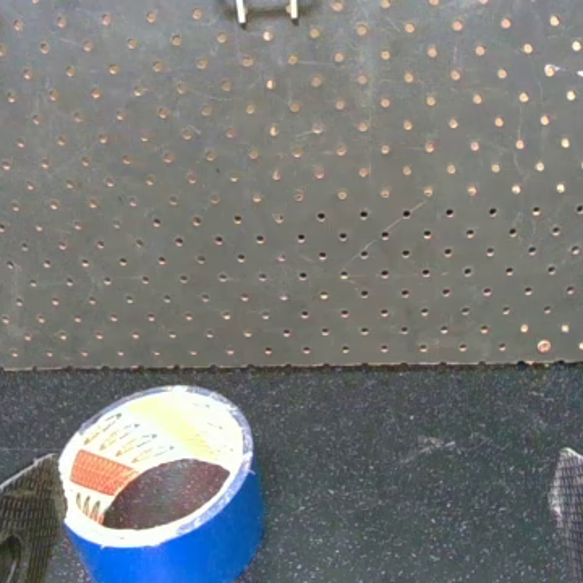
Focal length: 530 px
1. If air were blown at the blue tape at (204, 556) from the outside inward toward the photo's middle, which way would the blue tape at (204, 556) be pushed, right or left?
right
2. If I pad the canvas so the blue tape at (204, 556) ends up centred, which side needs the extra padding, left or right?
left
